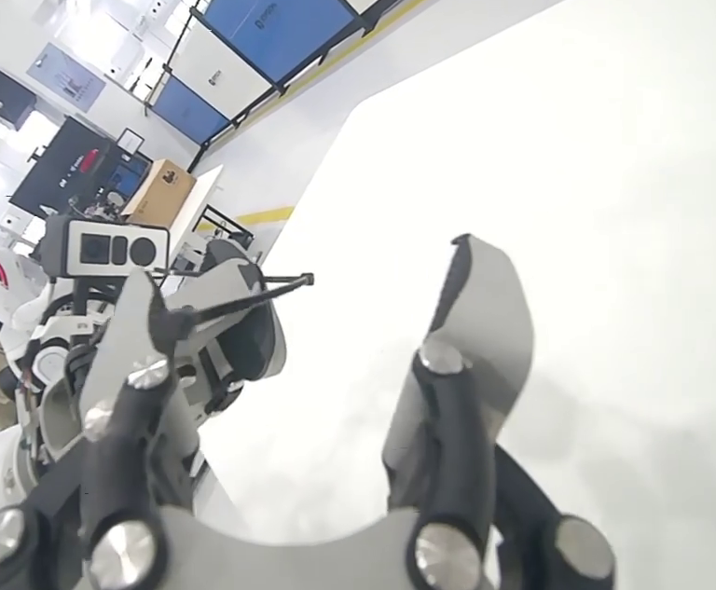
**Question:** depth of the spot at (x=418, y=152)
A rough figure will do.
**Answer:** 19 in.

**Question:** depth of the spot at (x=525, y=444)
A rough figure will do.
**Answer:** 10 in.

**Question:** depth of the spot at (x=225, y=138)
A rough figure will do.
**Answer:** 171 in.

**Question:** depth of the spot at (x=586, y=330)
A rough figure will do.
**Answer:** 10 in.

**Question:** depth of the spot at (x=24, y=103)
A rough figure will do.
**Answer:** 156 in.

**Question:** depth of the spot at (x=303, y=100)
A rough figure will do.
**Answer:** 119 in.

